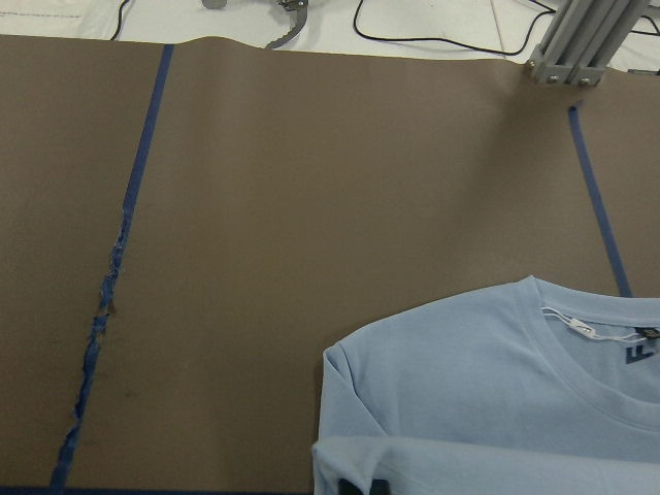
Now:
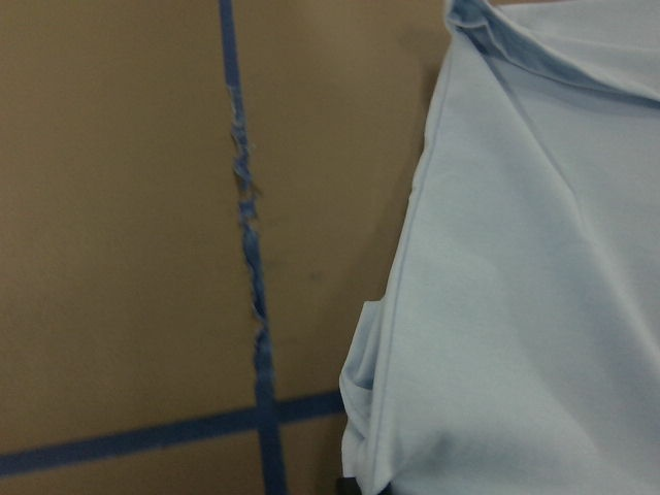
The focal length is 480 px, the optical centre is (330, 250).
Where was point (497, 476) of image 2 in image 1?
out of view
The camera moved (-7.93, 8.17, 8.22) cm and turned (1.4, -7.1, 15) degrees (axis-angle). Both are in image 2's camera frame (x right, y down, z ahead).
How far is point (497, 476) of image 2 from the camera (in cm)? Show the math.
Same point in image 1: out of view, so can't triangulate
Depth ≈ 18.9 cm
